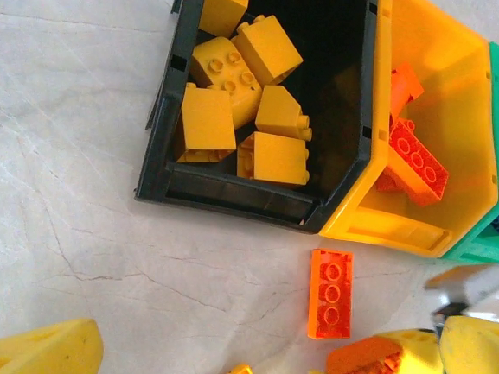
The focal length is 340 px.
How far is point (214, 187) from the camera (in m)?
0.195
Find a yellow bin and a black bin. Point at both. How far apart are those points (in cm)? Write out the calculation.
Yellow bin: at (448, 55), depth ≈ 28.5 cm
Black bin: at (333, 31), depth ≈ 25.0 cm
Offset in the image plane ≈ 10.4 cm
Depth offset = 28.5 - 25.0 = 3.5 cm
Total distance = √(offset in the image plane² + depth offset²) = √(10.4² + 3.5²) = 11.0 cm
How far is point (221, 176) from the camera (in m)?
0.193
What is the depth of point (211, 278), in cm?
22.5
